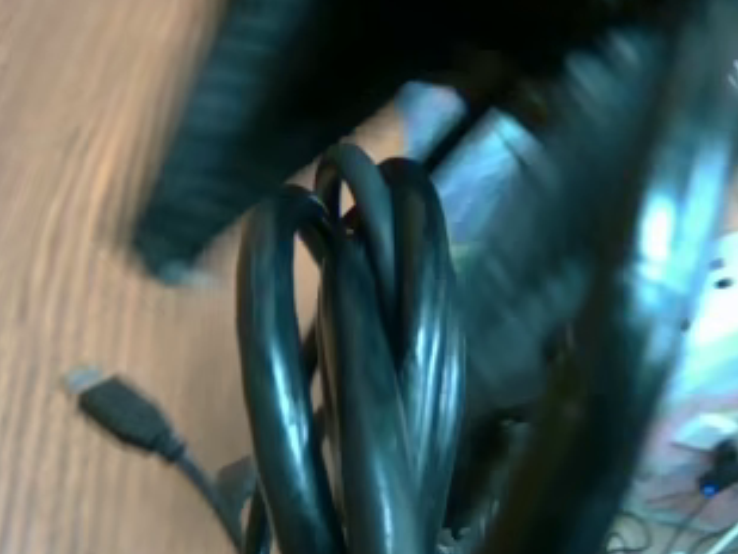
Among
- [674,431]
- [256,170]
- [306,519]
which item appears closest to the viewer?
[306,519]

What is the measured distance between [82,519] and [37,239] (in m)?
0.18

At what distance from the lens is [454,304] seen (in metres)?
0.10

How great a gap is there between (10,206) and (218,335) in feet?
0.48

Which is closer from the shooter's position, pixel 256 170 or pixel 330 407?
pixel 330 407

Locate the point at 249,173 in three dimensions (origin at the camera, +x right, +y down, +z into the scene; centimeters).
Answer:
(-1.8, -1.6, 12.1)

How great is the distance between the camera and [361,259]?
9.8 centimetres

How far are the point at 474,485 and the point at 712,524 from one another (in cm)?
142.0

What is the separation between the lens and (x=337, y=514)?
8.3cm

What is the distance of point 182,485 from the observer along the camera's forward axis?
402 millimetres

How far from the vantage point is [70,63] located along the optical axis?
578 mm

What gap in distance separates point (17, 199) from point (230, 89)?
0.41 m

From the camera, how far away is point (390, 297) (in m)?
0.10

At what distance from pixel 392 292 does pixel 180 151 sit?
0.04m

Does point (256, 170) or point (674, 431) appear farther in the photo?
point (674, 431)

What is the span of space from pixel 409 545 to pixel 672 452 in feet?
5.21

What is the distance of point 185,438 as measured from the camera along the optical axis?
420 millimetres

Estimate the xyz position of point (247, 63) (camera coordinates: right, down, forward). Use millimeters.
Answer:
(-17, -30, 111)

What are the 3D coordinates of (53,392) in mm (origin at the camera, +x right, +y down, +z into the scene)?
(-162, 60, 404)

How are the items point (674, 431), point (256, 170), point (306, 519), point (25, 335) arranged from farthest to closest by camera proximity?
point (674, 431), point (25, 335), point (256, 170), point (306, 519)

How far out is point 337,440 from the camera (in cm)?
8.6

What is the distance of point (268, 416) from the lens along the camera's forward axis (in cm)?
8.5
